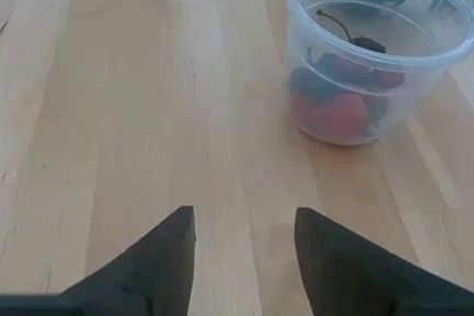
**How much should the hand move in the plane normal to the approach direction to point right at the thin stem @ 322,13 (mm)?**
right 66 mm, up 73 mm

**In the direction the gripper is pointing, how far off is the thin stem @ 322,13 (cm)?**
17.2 cm

